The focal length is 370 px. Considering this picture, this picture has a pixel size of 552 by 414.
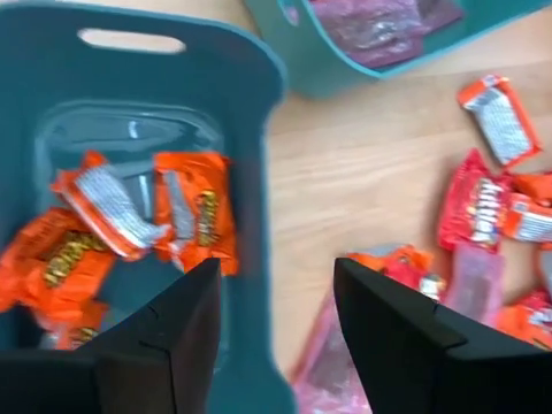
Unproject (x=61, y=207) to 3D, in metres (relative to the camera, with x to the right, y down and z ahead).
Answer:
(-0.123, 0.000, 0.203)

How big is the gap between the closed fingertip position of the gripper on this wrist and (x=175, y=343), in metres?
0.052

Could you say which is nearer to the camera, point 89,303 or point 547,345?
point 89,303

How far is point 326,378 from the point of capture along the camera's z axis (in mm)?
255

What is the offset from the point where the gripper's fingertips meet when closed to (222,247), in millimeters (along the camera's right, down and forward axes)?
(-32, 4, 110)

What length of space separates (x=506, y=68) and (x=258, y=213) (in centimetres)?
28.0

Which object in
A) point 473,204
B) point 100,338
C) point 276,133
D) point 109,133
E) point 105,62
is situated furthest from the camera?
point 473,204

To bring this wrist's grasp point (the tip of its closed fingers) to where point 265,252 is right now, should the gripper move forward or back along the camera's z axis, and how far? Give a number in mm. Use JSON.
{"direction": "forward", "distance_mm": 92}

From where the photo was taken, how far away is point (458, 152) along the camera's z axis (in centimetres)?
31.8

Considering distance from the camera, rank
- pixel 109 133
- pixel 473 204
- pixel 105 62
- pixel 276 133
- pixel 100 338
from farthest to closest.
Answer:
pixel 473 204 → pixel 276 133 → pixel 109 133 → pixel 105 62 → pixel 100 338

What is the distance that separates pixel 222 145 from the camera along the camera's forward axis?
0.239 meters

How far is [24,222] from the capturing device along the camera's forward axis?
19.3 cm

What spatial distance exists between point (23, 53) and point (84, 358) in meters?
0.183

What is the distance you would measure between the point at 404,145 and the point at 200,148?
0.527 feet

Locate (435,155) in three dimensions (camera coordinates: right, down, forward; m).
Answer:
(0.126, -0.041, 0.310)

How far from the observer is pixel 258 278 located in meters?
0.206

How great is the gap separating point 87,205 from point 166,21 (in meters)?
0.101

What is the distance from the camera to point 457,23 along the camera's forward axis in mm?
313

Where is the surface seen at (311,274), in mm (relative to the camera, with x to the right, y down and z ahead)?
(24, 47, 265)

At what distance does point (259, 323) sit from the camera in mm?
205

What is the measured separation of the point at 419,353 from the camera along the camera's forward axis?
0.067m

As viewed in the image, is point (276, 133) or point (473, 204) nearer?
point (276, 133)

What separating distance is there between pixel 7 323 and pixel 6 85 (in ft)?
0.392

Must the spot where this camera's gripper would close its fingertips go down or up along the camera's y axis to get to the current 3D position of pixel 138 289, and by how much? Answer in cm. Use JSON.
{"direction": "down", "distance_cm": 3.0}

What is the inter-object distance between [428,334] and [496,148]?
310 mm

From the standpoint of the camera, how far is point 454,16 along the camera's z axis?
1.022 feet

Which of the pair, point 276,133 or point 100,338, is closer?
point 100,338
